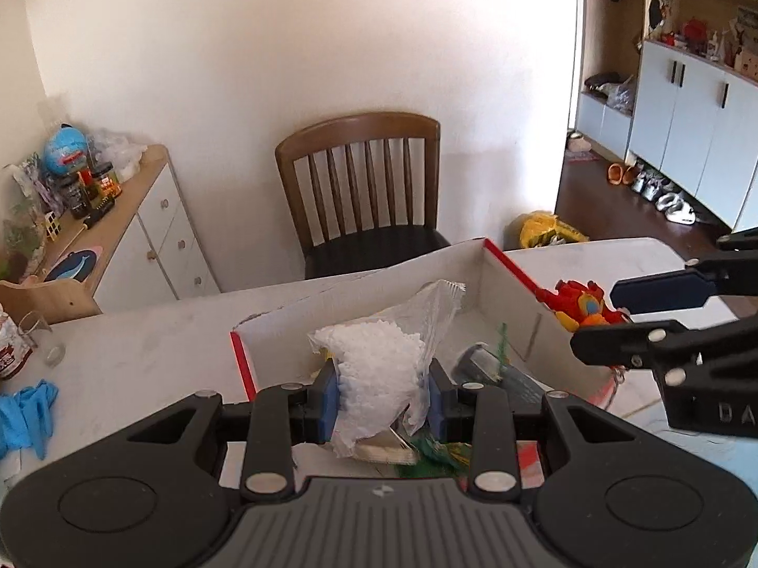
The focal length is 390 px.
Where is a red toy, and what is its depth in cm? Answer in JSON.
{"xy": [577, 297], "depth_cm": 16.4}
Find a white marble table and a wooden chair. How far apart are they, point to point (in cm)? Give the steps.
White marble table: pixel (140, 354), depth ≈ 45.6 cm
Wooden chair: pixel (364, 187), depth ≈ 113.5 cm
Offset in the image plane ≈ 46.4 cm
Depth offset = 113.5 − 45.6 = 67.9 cm
Total distance = √(offset in the image plane² + depth offset²) = √(46.4² + 67.9²) = 82.2 cm
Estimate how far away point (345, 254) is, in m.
1.118
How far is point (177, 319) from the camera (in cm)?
50.4
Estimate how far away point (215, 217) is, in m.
1.145
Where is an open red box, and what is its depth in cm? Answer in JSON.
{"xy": [505, 261], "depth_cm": 38.7}
